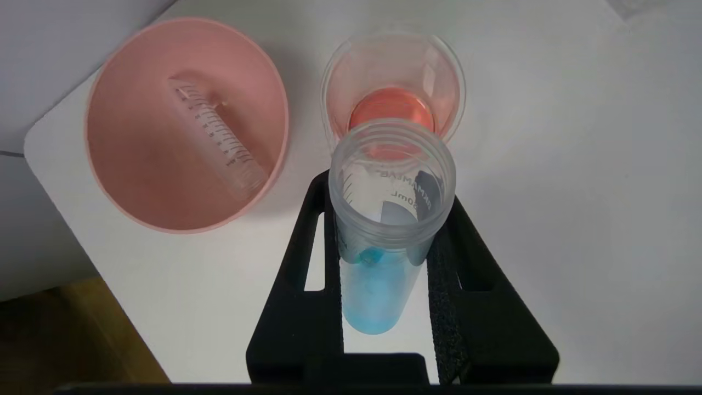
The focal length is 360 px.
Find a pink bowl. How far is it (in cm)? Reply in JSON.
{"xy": [159, 181], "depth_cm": 28.5}
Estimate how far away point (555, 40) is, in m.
0.289
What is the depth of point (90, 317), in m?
1.158
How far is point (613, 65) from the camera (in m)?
0.284
